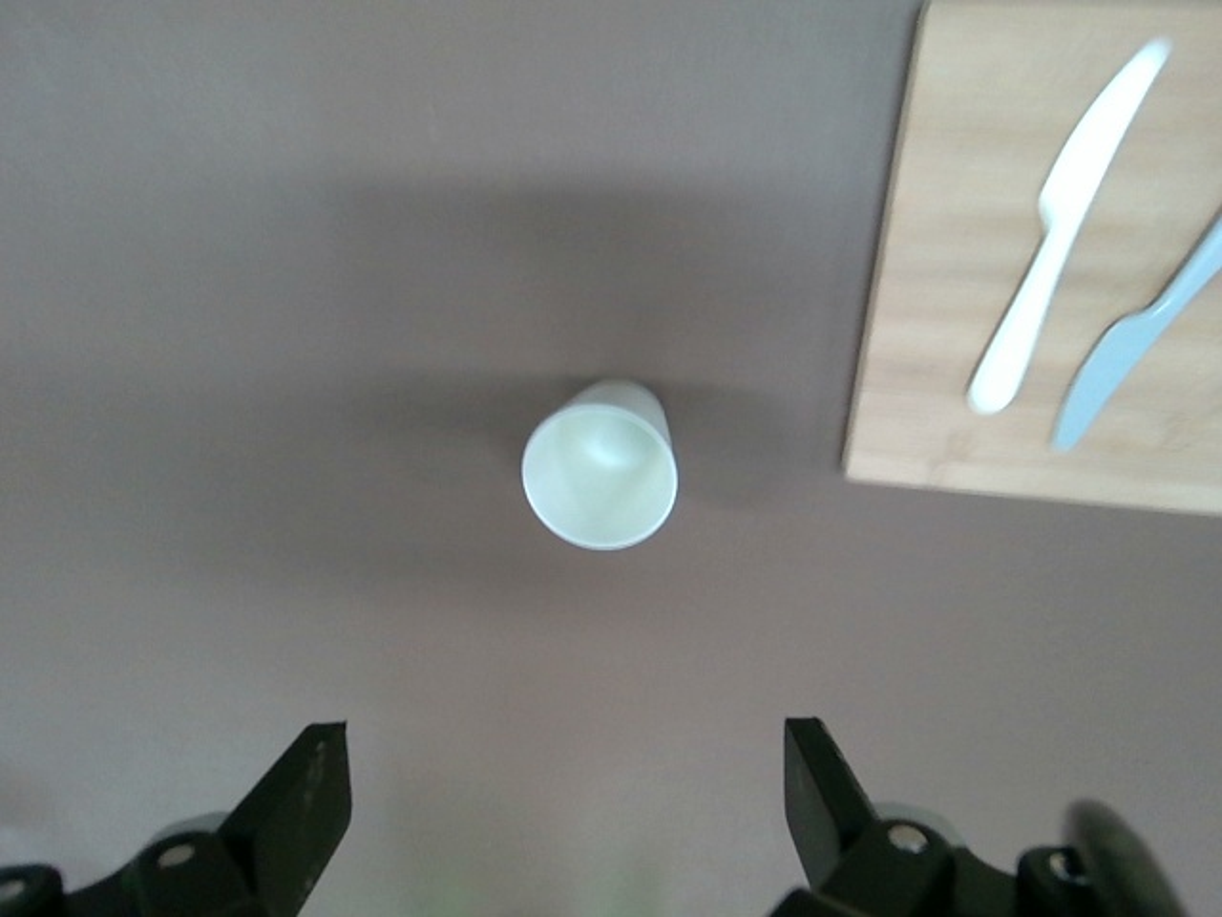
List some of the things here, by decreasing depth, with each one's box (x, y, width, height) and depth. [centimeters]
white cup: [521, 380, 157, 170]; 37.8 cm
white plastic knife: [1052, 216, 170, 235]; 36.8 cm
white plastic knife: [968, 38, 202, 377]; 34.3 cm
wooden cutting board: [846, 0, 376, 514]; 33.6 cm

